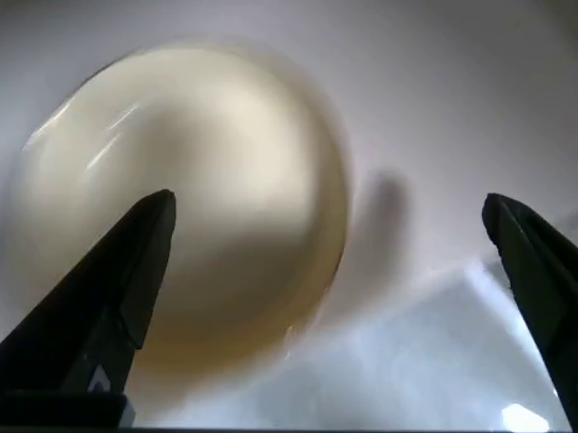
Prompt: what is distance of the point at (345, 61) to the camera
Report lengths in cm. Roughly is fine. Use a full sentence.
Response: In this image, the depth of the point at (345, 61) is roughly 18 cm.

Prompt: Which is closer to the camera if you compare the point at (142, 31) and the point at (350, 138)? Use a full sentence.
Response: Looking at the point at (142, 31) and the point at (350, 138), the camera sits closer to the point at (350, 138).

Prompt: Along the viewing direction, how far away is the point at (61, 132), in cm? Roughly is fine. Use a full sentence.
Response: The camera is separated from the point at (61, 132) by 20 cm.

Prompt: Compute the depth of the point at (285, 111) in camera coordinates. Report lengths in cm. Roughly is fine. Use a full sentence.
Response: From the viewpoint of this photo, the point at (285, 111) is 19 cm away.

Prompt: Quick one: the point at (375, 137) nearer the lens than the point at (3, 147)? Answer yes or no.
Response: Yes

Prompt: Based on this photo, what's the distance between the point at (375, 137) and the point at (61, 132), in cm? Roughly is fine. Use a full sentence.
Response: The actual distance between the point at (375, 137) and the point at (61, 132) is close to 15 cm.

